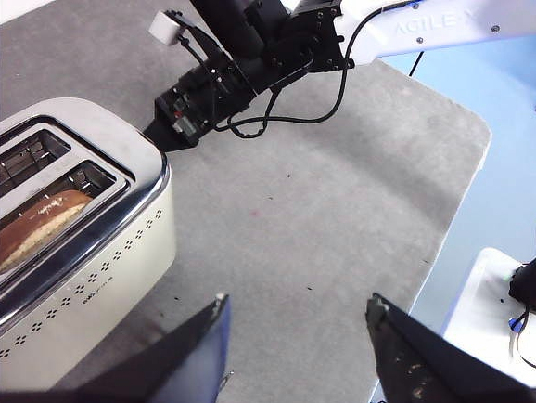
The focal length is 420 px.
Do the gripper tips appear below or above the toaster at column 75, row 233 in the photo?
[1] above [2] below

2

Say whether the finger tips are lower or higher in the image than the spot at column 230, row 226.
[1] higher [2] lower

2

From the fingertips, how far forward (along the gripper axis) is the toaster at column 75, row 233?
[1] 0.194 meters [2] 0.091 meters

1

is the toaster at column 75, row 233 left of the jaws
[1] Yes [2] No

1

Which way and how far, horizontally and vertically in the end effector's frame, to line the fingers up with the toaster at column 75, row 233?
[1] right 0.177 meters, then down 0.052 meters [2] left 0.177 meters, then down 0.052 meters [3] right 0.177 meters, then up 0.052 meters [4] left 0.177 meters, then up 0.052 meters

2

